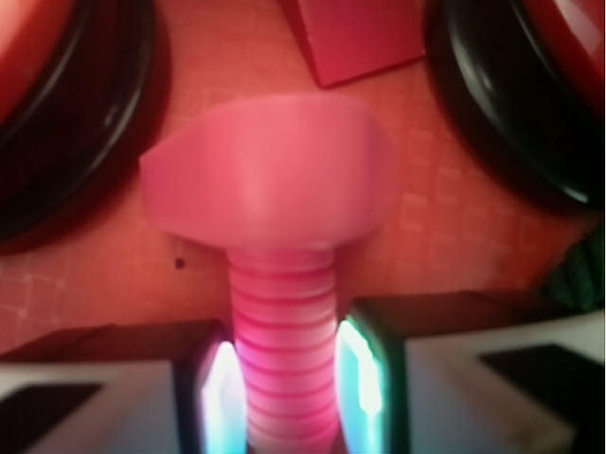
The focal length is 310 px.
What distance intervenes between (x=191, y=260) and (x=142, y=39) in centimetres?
4.7

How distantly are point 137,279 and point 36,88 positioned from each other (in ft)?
0.135

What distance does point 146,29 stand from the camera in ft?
0.202

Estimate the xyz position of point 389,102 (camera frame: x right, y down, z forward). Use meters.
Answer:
(0.025, -0.032, 0.076)

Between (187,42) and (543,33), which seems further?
(187,42)

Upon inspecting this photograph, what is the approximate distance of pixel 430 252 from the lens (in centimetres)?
7.4

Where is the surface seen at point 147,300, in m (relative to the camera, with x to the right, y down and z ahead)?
(-0.031, 0.015, 0.069)

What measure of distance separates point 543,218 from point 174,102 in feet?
0.320

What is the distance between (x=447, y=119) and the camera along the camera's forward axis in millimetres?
77

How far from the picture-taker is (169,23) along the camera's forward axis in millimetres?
74

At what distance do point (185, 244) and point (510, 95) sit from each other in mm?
78

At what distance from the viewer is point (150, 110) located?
0.228ft

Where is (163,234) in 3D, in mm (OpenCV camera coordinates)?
(-28, 1, 70)

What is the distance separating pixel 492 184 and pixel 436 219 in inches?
0.72

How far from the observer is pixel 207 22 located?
0.075m

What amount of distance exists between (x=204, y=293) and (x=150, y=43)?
0.179 feet

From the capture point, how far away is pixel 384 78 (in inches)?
3.02

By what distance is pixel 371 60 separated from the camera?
7.4cm

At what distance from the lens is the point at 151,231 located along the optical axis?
0.229 feet

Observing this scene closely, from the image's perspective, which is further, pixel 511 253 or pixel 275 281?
pixel 511 253

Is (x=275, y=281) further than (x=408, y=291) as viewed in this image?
No
